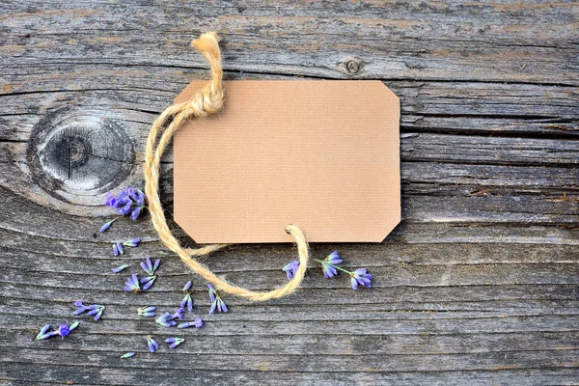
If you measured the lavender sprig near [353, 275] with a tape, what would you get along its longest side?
~1.2 inches.

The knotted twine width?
~2.9 inches.

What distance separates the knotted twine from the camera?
~16.5 inches.

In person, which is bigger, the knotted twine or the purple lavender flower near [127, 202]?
The knotted twine.

